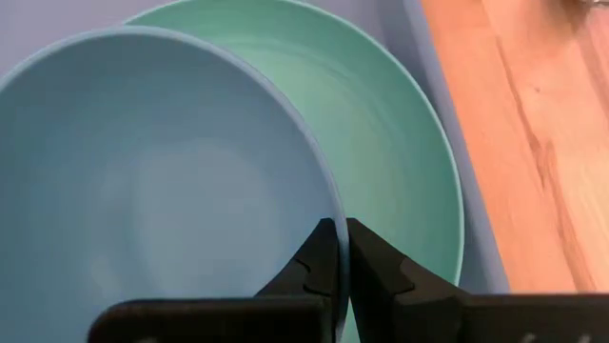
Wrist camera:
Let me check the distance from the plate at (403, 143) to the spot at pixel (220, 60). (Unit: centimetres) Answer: 11.0 cm or so.
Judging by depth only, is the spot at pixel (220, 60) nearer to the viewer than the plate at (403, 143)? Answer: yes
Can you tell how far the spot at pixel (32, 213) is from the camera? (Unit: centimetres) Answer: The depth is 12.3 cm.
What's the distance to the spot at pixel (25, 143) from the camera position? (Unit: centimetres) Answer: Close to 11.6 cm.
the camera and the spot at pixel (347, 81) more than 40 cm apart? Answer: no
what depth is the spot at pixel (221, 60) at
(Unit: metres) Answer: It's about 0.107 m away.
